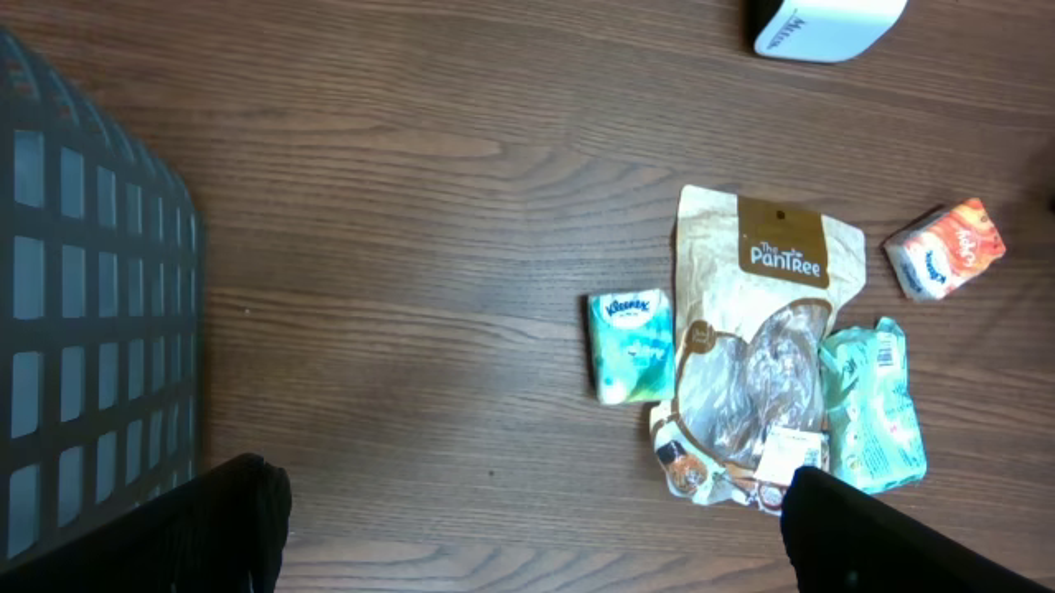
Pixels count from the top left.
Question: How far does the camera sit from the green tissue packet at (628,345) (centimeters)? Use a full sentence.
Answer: The distance from the camera to the green tissue packet at (628,345) is 36 centimeters.

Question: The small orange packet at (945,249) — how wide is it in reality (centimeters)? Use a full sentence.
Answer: Measured across, the small orange packet at (945,249) comes to 8 centimeters.

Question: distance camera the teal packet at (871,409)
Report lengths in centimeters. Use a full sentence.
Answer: The camera is separated from the teal packet at (871,409) by 39 centimeters.

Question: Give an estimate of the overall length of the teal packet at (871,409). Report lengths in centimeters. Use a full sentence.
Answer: In the real world, the longest dimension of the teal packet at (871,409) is about 12 centimeters.

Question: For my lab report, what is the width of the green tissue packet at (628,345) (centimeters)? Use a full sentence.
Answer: The span of the green tissue packet at (628,345) from edge to edge is 5 centimeters.

